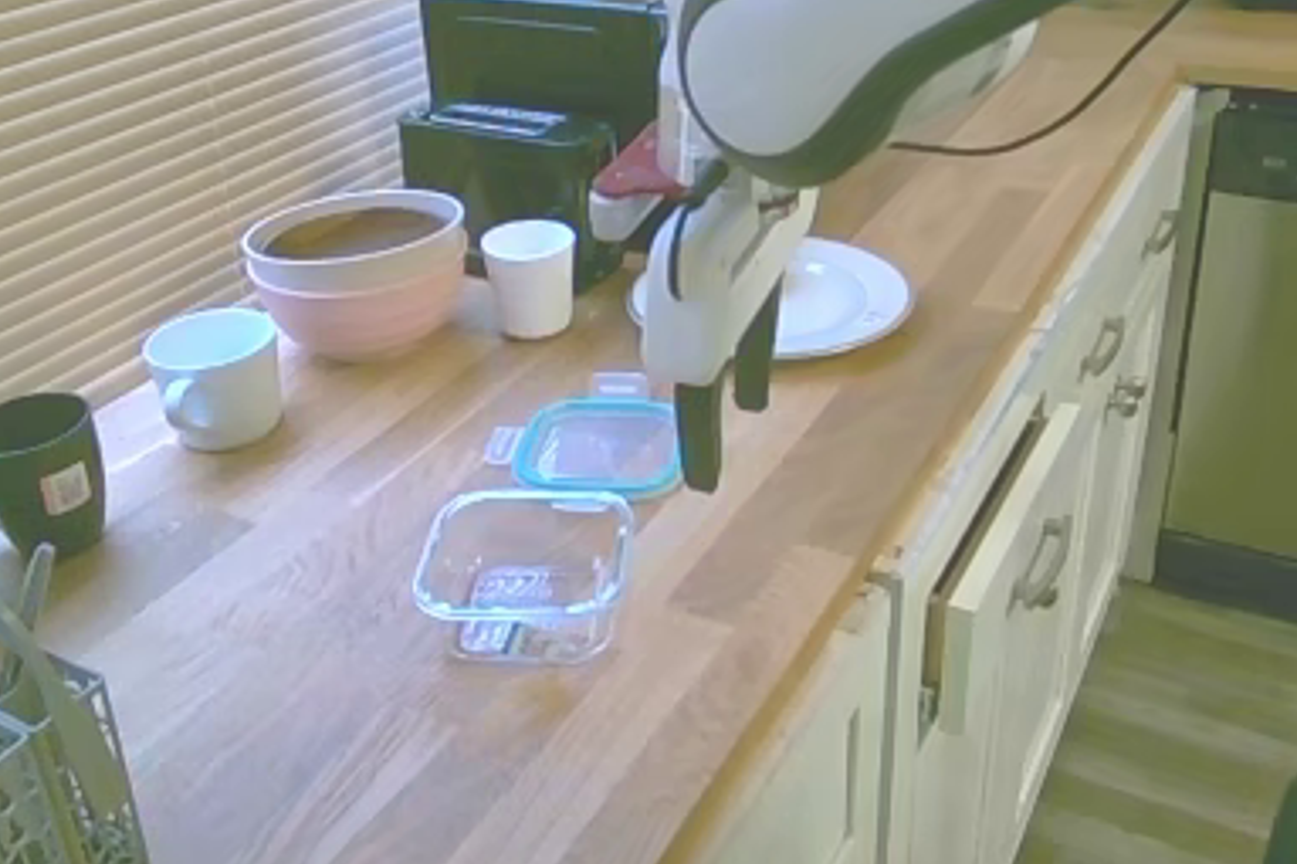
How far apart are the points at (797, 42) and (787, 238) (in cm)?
26.6
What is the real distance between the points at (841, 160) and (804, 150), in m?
0.016
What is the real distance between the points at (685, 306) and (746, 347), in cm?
17.1
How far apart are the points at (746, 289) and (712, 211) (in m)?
0.060
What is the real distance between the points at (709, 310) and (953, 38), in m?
0.207
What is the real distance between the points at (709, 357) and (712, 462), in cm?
10.7
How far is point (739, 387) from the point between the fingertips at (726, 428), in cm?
4.1
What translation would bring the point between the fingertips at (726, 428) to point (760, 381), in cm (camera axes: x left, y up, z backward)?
-2.3, 2.7, -2.3
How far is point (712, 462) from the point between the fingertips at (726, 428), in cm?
5.0
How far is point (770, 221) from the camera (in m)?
0.729
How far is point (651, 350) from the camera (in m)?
0.665
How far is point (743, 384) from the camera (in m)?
0.824
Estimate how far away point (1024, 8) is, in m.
0.460
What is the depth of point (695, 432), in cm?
73.8
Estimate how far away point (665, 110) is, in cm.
68.0
